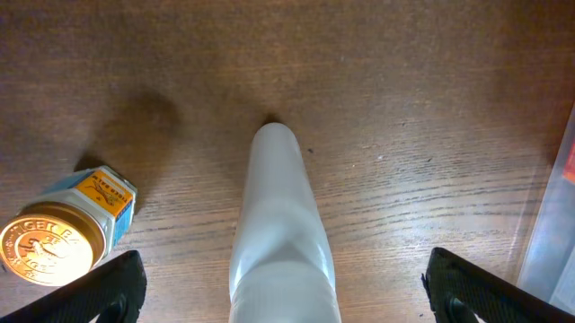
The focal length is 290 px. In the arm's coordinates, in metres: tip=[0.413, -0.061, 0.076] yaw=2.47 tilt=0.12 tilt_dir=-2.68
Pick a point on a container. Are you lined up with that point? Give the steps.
Container: at (63, 233)
Where the gripper would land: (280, 169)
Gap right in the picture: about -0.096 m
Gap up in the picture: about -0.008 m
Picture right, in the arm's axes = (cos(yaw), sin(yaw)) = (cos(2.47), sin(2.47)) = (-0.783, 0.622)
Picture up, in the arm's axes = (-sin(yaw), cos(yaw)) = (-0.622, -0.783)
Move = gap right * picture right + gap up * picture up = -0.096 * (-0.783, 0.622) + (-0.008) * (-0.622, -0.783) = (0.080, -0.053) m
New position = tip + move = (0.413, -0.061) + (0.080, -0.053) = (0.493, -0.114) m
Length of the move = sqrt(0.080^2 + (-0.053)^2) = 0.096 m
Lined up (within 0.02 m)? 0.096 >= 0.02, so no
